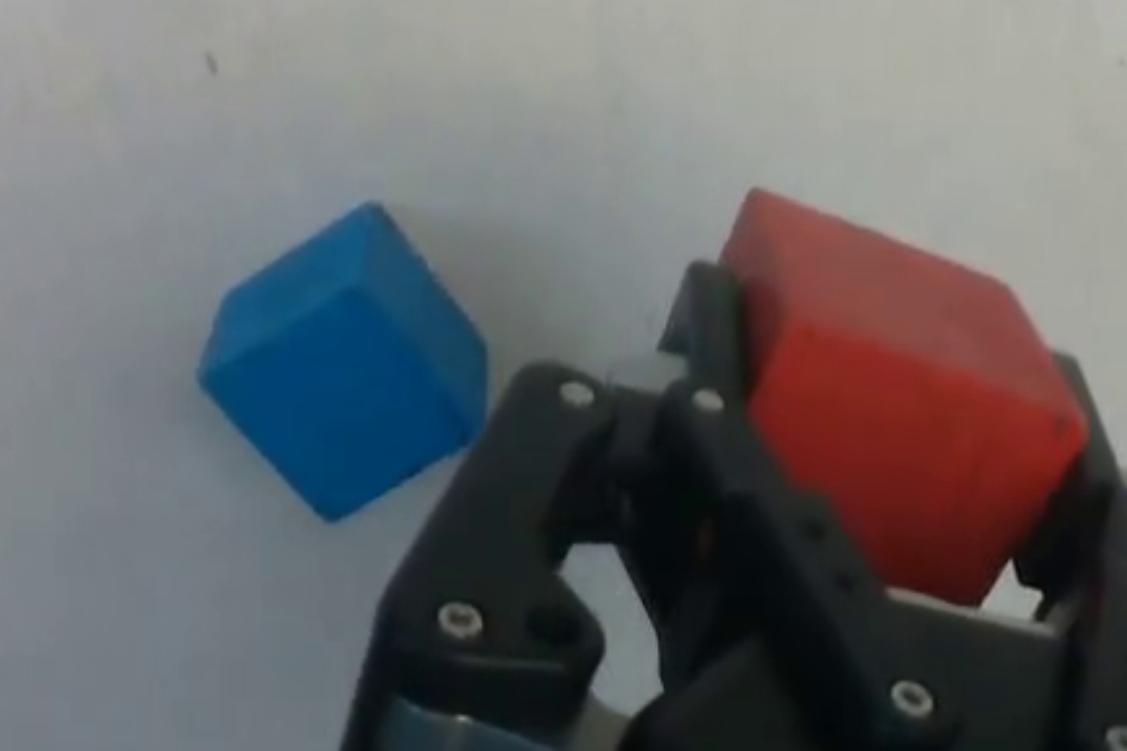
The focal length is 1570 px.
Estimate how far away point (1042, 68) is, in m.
0.40
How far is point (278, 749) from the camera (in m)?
0.50
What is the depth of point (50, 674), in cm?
47.8
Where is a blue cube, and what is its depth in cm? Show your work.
Position in the image: (348, 361)
Endpoints: (271, 264), (419, 471)
Size in the image = √((419 - 271)² + (471 - 264)²) = 254 px
Real size ≈ 6.6 cm
Distance from the camera = focal length × real size / size in the image = 1570 × 6.6 / 254 = 40.8 cm
